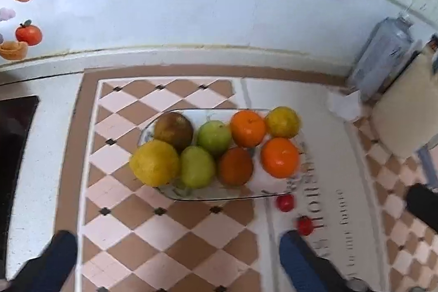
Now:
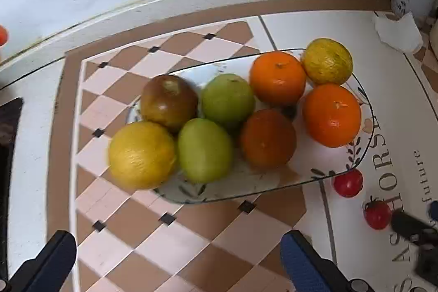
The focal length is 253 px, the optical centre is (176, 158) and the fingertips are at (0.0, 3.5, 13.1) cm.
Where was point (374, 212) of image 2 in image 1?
[302, 224]
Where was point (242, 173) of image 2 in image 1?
[216, 186]
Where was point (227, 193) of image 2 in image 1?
[205, 197]
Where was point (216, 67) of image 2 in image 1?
[207, 113]
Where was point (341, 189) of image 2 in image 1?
[280, 206]
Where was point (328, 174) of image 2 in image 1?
[272, 195]
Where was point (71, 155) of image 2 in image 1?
[85, 154]
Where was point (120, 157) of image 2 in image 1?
[145, 160]
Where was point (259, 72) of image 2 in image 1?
[236, 123]
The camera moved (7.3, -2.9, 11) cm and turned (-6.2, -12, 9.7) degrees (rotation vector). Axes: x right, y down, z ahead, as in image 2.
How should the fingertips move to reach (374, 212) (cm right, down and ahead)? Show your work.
Match in image 1: (302, 224)
Lens distortion: too large to triangulate
Estimated depth ≈ 19.0 cm
Right of the camera ≈ 19.7 cm
Down from the camera ≈ 5.4 cm
Offset = (right, down, depth) - fingertips = (19.7, 5.4, 19.0) - (0.0, 3.5, 13.1) = (19.7, 1.9, 5.9) cm
Between the fingers? no
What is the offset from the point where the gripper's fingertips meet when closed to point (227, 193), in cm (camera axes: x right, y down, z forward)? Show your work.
Match in image 1: (205, 197)
Lens distortion: small
Corrected for the turn = (205, 197) rotated by (6.2, 12, -9.7) degrees = (264, 160)
Shift in x = 264 - 227 = 37 px
Pixels from centre = 264 - 176 = 88 px
Depth = (focal length · move right - pixels from centre · move ahead) / shift = (253 · 7.3 - 88 · 11) / 37 = (1846.9 - 968) / 37 = 878.9 / 37 = 23.8 cm
Right of the camera = (x - centre x) · depth / focal length = (227 - 176) · 23.8 / 253 = 4.8 cm
Down from the camera = (y - centre y) · depth / focal length = (193 - 158) · 23.8 / 253 = 3.3 cm
Offset = (right, down, depth) - fingertips = (4.8, 3.3, 23.8) - (0.0, 3.5, 13.1) = (4.8, -0.2, 10.7) cm
Between the fingers? no
